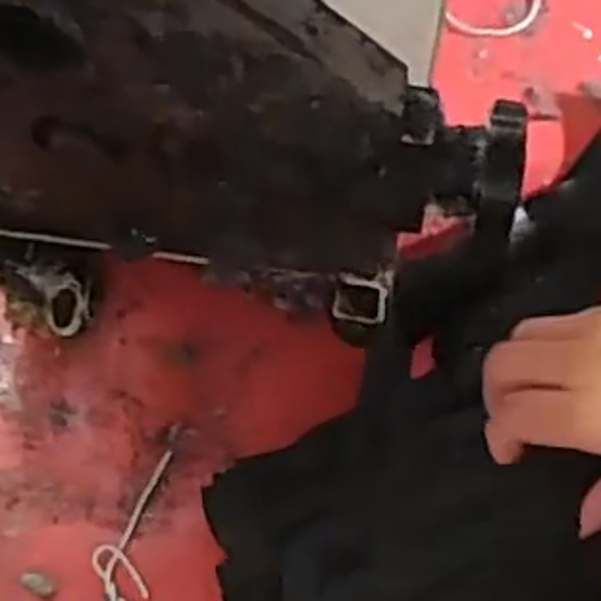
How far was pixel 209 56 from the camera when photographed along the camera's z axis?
326 millimetres

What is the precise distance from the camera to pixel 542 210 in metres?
0.524

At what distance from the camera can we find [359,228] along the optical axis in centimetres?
41.4

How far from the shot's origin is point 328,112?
0.341 meters

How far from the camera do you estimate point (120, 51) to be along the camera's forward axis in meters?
0.335

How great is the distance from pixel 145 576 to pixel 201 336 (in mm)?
116

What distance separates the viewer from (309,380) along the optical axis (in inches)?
20.16

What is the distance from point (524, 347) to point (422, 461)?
68 mm

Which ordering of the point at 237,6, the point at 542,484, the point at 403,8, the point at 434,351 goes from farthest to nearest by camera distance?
the point at 434,351 → the point at 542,484 → the point at 403,8 → the point at 237,6

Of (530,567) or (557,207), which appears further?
(557,207)

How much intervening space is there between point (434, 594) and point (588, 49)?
0.284 meters

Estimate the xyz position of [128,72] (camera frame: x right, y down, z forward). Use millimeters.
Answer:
(-52, -69, 345)

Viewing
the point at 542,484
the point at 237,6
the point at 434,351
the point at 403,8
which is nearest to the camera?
the point at 237,6

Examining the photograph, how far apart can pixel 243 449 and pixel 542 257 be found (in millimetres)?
168

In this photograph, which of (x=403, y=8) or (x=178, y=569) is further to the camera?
(x=178, y=569)

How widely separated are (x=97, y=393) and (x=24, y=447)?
4.1 cm

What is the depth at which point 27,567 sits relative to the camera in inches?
18.99

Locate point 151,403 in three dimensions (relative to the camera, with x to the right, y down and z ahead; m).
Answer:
(-0.070, 0.048, 0.511)

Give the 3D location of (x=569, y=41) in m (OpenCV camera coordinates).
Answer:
(0.135, -0.129, 0.557)

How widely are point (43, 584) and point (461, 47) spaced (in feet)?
1.066

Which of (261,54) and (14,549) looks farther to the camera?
(14,549)

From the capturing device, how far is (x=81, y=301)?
1.755 ft

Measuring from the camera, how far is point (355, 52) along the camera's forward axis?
33.2cm
